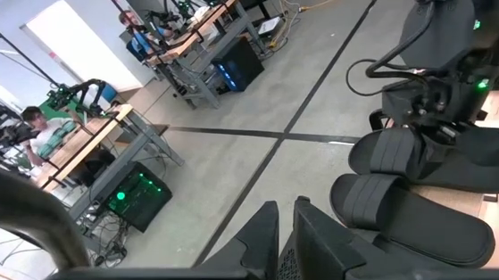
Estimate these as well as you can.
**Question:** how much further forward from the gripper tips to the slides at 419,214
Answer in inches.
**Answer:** Along the tool axis, the slides at 419,214 sits beyond the tool tip by 11.4 in.

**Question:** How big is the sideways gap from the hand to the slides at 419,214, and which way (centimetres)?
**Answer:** Taken left-right from the claw, the slides at 419,214 is located 23.2 cm to the right.

